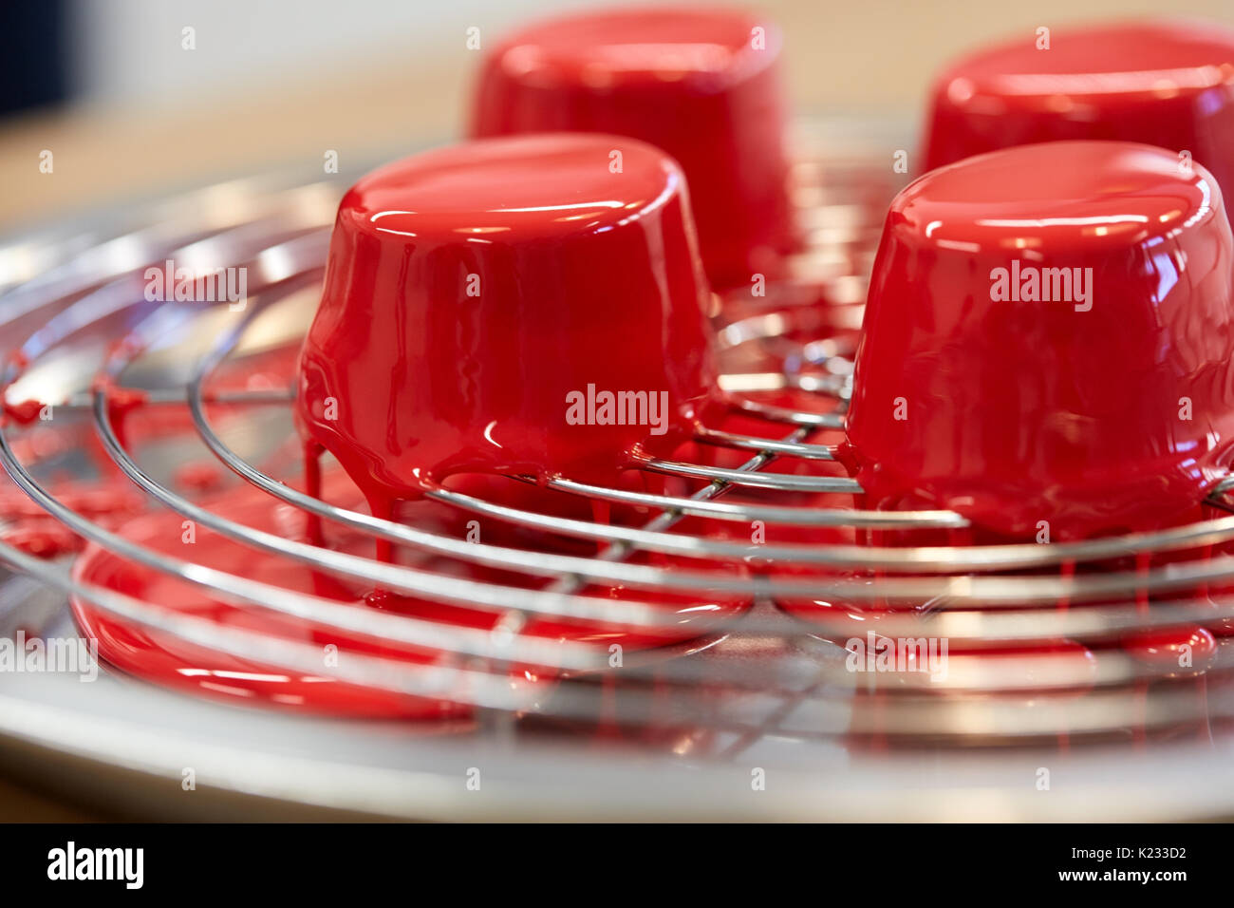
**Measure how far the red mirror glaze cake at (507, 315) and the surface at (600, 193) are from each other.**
2.9 centimetres

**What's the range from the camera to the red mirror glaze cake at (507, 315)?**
38.5 centimetres

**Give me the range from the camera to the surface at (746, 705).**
35.6 centimetres

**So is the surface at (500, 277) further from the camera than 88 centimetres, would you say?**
no

